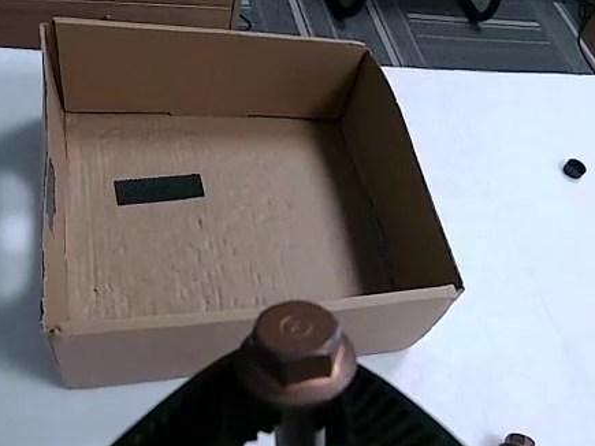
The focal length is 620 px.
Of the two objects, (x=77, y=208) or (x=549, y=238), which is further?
(x=549, y=238)

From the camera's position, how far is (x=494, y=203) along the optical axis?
0.43 meters

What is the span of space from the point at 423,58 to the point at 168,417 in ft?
5.42

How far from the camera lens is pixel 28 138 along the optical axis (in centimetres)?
37.0

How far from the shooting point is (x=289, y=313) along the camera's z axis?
0.12 metres

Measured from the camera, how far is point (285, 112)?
0.41 meters

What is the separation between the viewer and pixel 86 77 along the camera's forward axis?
0.37m

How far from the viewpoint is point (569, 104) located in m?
0.52

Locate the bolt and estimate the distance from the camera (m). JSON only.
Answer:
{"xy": [300, 339], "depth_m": 0.112}

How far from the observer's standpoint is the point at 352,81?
16.04 inches

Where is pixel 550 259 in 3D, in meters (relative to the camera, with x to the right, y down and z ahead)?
(0.169, 0.024, 0.407)

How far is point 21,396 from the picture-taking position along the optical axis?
284mm

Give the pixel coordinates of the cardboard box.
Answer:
(248, 333)

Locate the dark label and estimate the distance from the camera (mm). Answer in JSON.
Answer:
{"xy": [159, 189], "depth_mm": 367}

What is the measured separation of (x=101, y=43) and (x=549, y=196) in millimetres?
313

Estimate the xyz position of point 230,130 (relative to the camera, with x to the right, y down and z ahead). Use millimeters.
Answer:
(-43, -59, 406)

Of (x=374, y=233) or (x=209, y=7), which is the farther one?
(x=209, y=7)

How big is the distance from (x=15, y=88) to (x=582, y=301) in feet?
1.24

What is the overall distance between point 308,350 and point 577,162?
41.7 centimetres
